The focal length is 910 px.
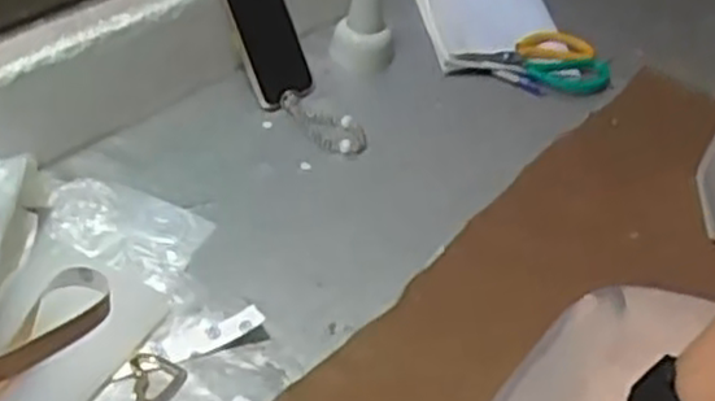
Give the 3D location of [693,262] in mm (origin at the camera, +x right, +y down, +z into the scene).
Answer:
(309, 57, 866)

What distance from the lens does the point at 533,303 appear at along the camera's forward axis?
0.820 m

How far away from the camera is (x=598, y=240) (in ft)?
2.863

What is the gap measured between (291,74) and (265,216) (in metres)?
0.182

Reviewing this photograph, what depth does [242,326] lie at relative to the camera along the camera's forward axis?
2.346 feet

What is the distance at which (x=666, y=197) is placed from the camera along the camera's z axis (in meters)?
0.909

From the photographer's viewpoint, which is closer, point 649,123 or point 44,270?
point 44,270

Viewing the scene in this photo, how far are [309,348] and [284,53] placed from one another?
362 millimetres

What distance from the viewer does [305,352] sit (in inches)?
28.55

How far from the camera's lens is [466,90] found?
1.016m

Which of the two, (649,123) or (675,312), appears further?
(649,123)

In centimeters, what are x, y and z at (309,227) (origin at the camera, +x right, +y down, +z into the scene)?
(-4.6, 2.6, 87.3)

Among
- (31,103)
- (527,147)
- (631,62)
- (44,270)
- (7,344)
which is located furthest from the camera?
(631,62)

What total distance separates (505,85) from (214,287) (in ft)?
1.463

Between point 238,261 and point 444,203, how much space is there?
24.2 centimetres

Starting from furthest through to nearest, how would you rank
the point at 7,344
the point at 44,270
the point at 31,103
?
1. the point at 31,103
2. the point at 44,270
3. the point at 7,344

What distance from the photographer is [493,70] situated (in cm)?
104.4

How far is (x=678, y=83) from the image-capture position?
1047 millimetres

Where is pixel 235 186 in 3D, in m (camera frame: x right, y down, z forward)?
(-0.118, -0.014, 0.872)

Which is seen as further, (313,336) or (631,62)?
(631,62)

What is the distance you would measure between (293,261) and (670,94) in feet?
1.612

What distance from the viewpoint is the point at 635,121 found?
998mm

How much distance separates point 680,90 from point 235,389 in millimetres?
633
